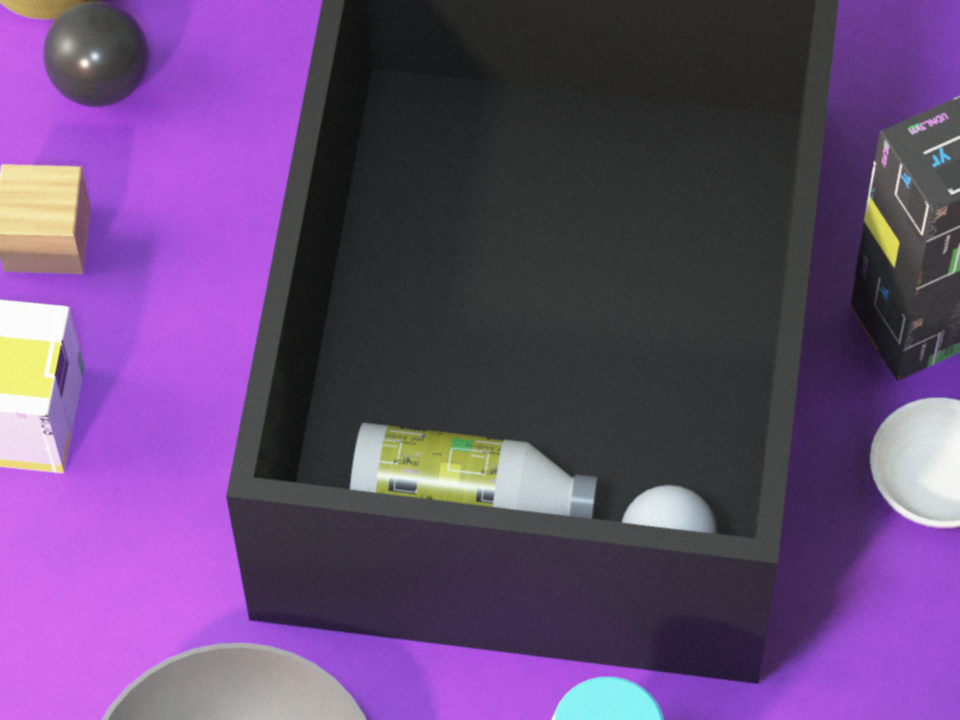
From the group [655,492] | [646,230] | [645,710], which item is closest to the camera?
[645,710]

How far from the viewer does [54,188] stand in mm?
2048

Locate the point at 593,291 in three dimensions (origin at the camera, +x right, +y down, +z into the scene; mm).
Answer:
(70, -42, 2062)

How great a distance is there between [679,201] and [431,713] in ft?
1.224

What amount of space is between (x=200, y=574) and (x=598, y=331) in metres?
0.286

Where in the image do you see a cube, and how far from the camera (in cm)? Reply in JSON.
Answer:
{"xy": [43, 219], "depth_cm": 203.8}

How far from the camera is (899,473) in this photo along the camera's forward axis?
2.000 meters

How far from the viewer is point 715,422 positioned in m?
2.019

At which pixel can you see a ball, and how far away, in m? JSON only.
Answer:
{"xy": [95, 54], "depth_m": 2.079}

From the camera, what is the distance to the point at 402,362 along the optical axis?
6.696 feet

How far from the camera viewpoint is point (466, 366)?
6.690 ft

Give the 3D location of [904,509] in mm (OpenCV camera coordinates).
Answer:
(249, 88, 1965)

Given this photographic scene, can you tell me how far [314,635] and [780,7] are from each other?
46.9cm

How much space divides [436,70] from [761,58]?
0.212 metres

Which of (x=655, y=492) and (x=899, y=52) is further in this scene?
(x=899, y=52)

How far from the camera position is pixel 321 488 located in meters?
1.817

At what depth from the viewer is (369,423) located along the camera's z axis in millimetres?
1973

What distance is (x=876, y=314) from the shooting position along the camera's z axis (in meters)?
2.016
